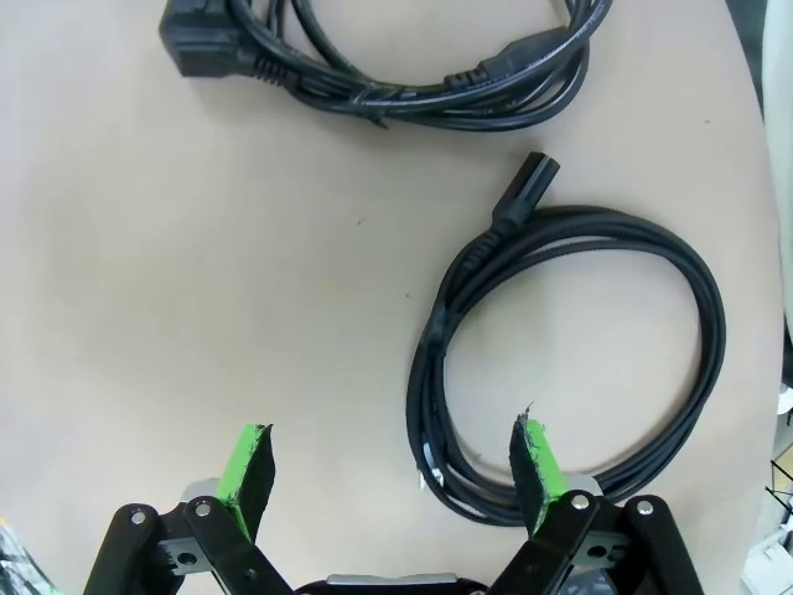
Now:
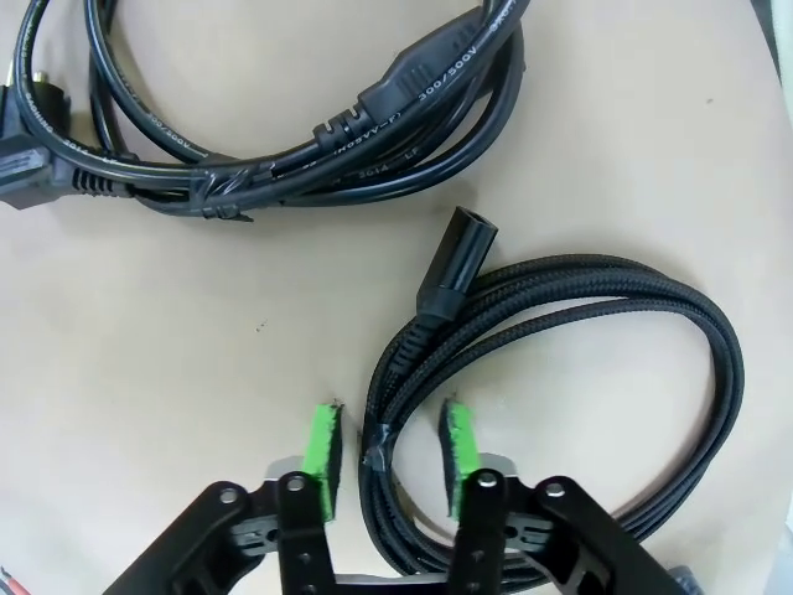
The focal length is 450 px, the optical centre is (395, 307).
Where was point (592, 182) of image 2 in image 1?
[620, 159]
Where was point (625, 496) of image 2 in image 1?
[623, 440]
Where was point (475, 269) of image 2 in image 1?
[540, 191]
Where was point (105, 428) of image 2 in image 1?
[177, 300]
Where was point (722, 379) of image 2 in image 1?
[708, 332]
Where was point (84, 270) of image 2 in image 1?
[215, 148]
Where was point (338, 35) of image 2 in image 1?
[466, 25]
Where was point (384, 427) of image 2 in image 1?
[450, 312]
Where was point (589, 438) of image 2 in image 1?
[600, 369]
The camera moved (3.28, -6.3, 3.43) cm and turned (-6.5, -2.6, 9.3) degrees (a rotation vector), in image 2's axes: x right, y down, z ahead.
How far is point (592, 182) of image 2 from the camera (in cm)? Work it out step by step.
Match in image 1: (620, 159)
Lens distortion: too large to triangulate
Depth ≈ 13.1 cm
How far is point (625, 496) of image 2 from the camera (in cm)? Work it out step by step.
Match in image 1: (623, 440)
Lens distortion: too large to triangulate
Depth ≈ 18.0 cm
